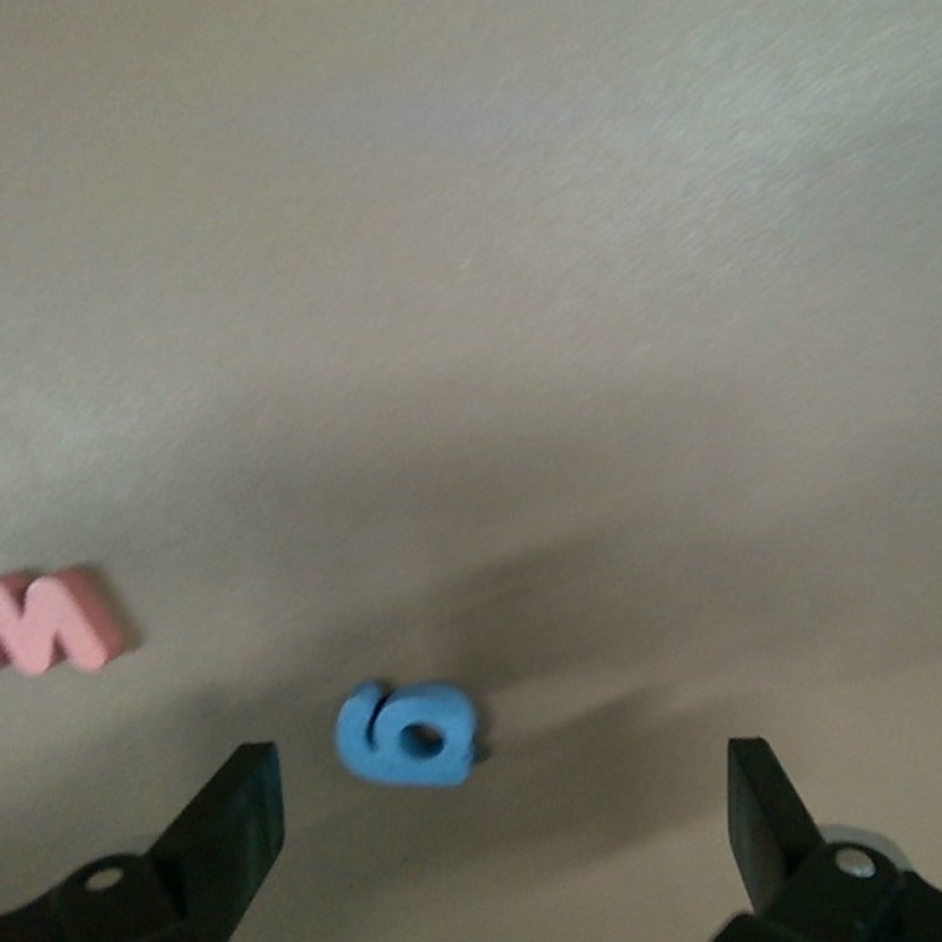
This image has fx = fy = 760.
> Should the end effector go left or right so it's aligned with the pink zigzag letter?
left
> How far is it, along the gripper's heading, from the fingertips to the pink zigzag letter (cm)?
2.0
